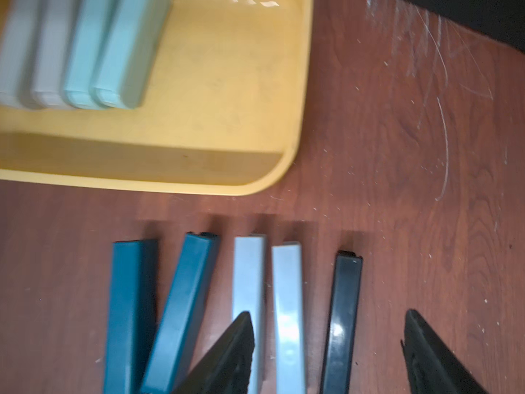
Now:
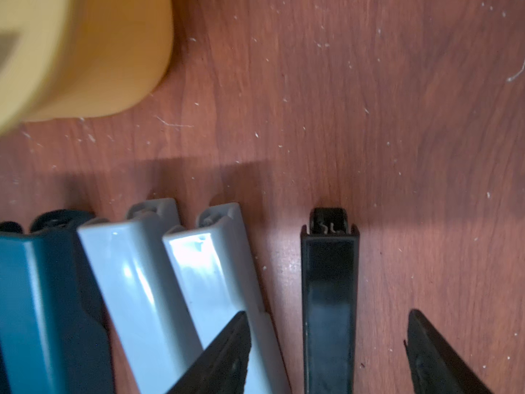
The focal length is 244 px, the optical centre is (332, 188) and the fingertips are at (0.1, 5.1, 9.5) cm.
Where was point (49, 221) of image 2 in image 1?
[207, 235]
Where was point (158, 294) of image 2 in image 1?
[260, 281]
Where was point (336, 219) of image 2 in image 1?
[350, 255]
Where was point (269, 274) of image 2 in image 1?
[308, 287]
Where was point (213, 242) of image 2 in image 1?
[296, 253]
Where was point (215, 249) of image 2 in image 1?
[296, 257]
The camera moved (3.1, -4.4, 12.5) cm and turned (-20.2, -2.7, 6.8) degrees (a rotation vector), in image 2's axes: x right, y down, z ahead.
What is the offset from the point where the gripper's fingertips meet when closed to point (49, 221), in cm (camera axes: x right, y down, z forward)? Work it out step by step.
In image 1: (207, 235)
Lens distortion: small
With the camera's turn undone = (207, 235) rotated by (20.2, 2.7, -6.8) degrees = (224, 162)
Disparity in x = 224 - 49 = 175 px
Pixels from centre = 224 - 332 = -108 px
Depth = (focal length * move right - pixels from centre * move ahead) / disparity = (244 * 3.1 - (-108) * 12.5) / 175 = (756.4 - (-1350)) / 175 = 2106.4 / 175 = 12.0 cm
Right of the camera = (x - centre x) * depth / focal length = (49 - 332) * 12.0 / 244 = -13.9 cm
Down from the camera = (y - centre y) * depth / focal length = (221 - 188) * 12.0 / 244 = 1.6 cm
From the fingertips = (right, down, depth) - fingertips = (-13.9, 1.6, 12.0) - (0.1, 5.1, 9.5) = (-14.0, -3.5, 2.5) cm
Between the fingers? no
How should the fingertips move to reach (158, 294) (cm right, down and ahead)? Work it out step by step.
In image 1: (260, 281)
Lens distortion: small
With the camera's turn undone = (260, 281) rotated by (20.2, 2.7, -6.8) degrees = (283, 197)
Disparity in x = 283 - 158 = 125 px
Pixels from centre = 283 - 332 = -49 px
Depth = (focal length * move right - pixels from centre * move ahead) / disparity = (244 * 3.1 - (-49) * 12.5) / 125 = (756.4 - (-612.5)) / 125 = 1368.9 / 125 = 11.0 cm
Right of the camera ≈ -7.9 cm
Down from the camera ≈ 4.5 cm
From the fingertips = (right, down, depth) - fingertips = (-7.9, 4.5, 11.0) - (0.1, 5.1, 9.5) = (-8.0, -0.6, 1.5) cm
Between the fingers? no
